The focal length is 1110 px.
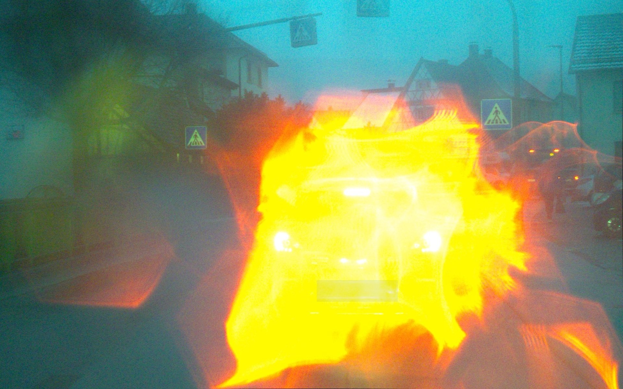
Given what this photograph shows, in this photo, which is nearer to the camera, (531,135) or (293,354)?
(293,354)

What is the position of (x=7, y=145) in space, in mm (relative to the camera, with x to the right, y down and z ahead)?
(-11122, -1672, 41010)

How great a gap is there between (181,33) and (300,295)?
1882cm

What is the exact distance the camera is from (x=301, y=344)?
939cm

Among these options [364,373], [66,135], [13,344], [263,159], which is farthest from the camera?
[263,159]

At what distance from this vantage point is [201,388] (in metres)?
7.92

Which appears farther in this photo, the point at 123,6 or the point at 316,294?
the point at 123,6

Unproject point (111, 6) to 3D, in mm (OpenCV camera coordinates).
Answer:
(-5164, -4763, 28997)

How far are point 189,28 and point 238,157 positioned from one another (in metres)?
14.3

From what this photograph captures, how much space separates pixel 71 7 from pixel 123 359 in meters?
20.9

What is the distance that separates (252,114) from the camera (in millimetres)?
44931

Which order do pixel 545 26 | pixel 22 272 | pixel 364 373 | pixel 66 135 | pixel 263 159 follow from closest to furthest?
pixel 364 373, pixel 22 272, pixel 545 26, pixel 66 135, pixel 263 159

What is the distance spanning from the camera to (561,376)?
27.5 ft

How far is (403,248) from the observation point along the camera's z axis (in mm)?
9437

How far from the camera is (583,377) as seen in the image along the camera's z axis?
27.6 feet

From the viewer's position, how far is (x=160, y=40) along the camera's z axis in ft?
89.2

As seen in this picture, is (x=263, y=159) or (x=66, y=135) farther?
(x=263, y=159)

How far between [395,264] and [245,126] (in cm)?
2737

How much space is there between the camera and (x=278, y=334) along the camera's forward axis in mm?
9334

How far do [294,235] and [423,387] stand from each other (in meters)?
1.74

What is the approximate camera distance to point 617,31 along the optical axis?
53.2 m

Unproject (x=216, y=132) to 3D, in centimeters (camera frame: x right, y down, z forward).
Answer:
(-305, -189, 3644)

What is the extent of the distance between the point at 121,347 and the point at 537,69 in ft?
62.9
